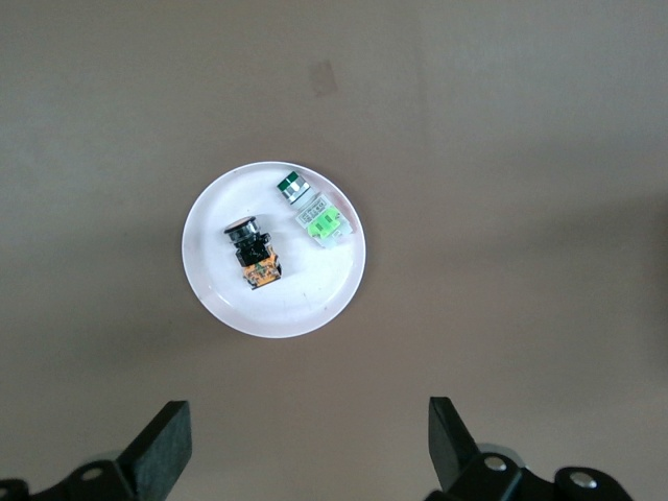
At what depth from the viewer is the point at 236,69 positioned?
14.96 inches

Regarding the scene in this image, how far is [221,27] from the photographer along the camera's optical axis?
37.0 cm

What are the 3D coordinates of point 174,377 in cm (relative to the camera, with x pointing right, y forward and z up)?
(-18.4, 45.7, -13.9)

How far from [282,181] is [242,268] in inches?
3.77

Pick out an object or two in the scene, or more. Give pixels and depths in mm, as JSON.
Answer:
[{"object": "tiny black-bodied orange switch", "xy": [253, 254], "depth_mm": 396}, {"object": "small white round plate", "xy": [214, 297], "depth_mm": 430}]

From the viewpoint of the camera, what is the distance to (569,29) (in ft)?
1.279

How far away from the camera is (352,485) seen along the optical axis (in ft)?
1.677

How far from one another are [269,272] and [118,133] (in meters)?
0.198

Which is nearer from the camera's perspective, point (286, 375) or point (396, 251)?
point (396, 251)

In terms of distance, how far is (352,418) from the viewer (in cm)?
48.6

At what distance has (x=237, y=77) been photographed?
38.2 cm

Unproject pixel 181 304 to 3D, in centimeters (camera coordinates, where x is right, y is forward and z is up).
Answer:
(-16.9, 43.6, -5.3)

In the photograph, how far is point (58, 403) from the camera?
0.455 meters

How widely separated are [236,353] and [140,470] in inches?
13.77

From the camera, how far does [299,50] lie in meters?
0.379

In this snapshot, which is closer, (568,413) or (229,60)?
(229,60)

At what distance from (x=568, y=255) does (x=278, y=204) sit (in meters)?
0.326
